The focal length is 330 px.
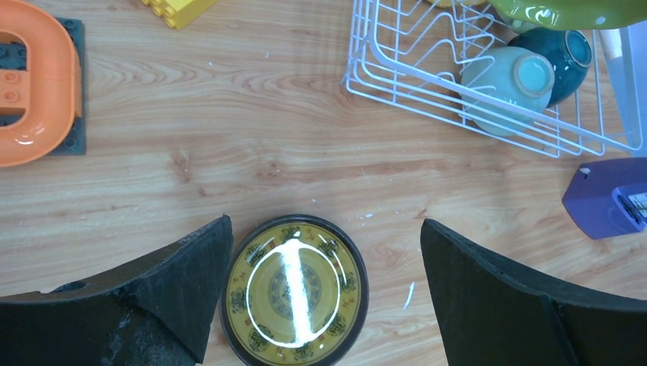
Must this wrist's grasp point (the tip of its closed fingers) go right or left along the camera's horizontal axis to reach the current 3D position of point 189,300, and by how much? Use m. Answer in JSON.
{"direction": "left", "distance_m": 0.042}

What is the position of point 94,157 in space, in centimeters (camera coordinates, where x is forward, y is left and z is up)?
(29.4, 21.2, 2.6)

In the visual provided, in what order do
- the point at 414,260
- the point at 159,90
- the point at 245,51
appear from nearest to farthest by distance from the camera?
the point at 159,90 < the point at 245,51 < the point at 414,260

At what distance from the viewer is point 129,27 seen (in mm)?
325

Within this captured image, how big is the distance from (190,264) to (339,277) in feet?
0.866

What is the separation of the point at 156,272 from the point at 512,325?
3.45 inches

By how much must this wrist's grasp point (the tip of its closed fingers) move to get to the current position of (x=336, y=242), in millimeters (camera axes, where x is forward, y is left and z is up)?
(200, -9, -42)

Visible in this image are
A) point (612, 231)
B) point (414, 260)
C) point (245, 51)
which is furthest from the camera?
point (612, 231)

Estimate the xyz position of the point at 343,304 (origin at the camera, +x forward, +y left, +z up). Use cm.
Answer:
(34.5, -1.5, -12.4)

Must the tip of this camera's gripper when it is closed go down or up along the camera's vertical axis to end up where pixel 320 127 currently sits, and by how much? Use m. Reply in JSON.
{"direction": "up", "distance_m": 0.086}

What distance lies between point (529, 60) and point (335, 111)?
24.0 cm

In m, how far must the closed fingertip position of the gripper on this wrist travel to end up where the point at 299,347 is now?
0.221

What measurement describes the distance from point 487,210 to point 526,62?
0.638 feet

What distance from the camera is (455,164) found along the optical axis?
17.73 inches

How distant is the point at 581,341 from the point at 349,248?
297 millimetres

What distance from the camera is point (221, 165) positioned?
335mm

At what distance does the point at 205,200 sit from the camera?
0.324m

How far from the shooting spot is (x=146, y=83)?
322mm

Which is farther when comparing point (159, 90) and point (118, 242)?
point (159, 90)

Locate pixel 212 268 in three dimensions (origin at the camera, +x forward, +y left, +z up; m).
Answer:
(0.122, 0.043, -0.030)

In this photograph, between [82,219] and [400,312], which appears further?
[400,312]

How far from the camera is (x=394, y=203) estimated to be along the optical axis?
15.88 inches

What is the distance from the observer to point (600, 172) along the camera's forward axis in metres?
0.508

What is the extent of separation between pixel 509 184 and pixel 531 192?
46 mm

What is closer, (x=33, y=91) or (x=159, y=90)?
(x=33, y=91)

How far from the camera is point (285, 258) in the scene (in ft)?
1.088

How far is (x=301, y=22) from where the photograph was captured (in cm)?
40.0
